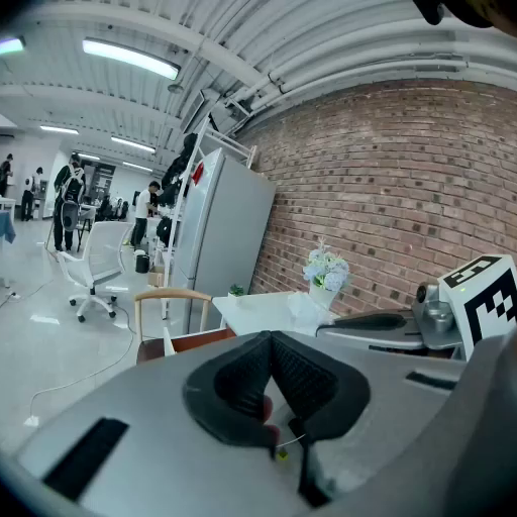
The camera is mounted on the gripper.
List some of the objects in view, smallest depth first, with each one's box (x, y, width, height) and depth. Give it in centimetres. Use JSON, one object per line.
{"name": "white flower vase", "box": [309, 282, 28, 28], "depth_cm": 35.4}
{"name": "wooden chair", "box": [134, 288, 101, 76], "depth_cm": 45.1}
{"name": "small green potted plant", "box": [228, 284, 16, 21], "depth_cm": 63.8}
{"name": "gray refrigerator", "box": [169, 148, 107, 186], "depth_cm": 98.8}
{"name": "white metal rack", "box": [159, 117, 97, 202], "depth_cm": 123.1}
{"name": "black backpack", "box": [157, 216, 15, 30], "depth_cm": 123.4}
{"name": "cardboard box", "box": [147, 266, 17, 22], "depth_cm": 150.5}
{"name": "black trash bin", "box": [135, 254, 14, 20], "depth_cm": 210.4}

